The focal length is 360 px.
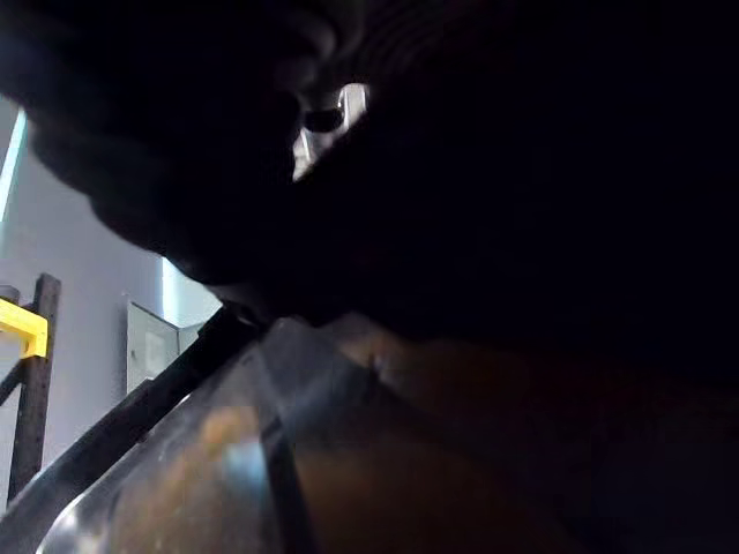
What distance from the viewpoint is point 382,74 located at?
87 millimetres

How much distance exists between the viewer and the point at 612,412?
0.09m

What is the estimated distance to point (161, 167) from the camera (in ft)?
0.23

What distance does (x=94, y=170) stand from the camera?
7.1cm

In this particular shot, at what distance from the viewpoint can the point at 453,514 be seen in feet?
0.32

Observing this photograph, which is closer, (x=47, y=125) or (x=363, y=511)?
(x=47, y=125)

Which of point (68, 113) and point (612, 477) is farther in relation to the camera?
point (612, 477)

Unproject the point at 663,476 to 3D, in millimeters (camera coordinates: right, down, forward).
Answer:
(83, 49, 97)

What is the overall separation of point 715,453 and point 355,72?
0.433 ft

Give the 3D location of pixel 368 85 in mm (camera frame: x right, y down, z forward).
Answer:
(4, -49, 84)

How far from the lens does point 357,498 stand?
4.31 inches

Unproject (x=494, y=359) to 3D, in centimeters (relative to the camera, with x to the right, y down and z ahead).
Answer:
(4.4, 2.0, 11.3)

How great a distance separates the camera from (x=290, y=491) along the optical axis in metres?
0.13

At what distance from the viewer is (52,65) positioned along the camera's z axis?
6.9 cm

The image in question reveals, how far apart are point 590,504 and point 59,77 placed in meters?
0.15

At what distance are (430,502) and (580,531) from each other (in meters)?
0.04

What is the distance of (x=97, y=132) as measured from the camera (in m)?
0.07

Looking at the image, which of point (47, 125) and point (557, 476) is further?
point (557, 476)

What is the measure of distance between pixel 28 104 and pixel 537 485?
0.456ft

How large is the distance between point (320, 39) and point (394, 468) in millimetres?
114
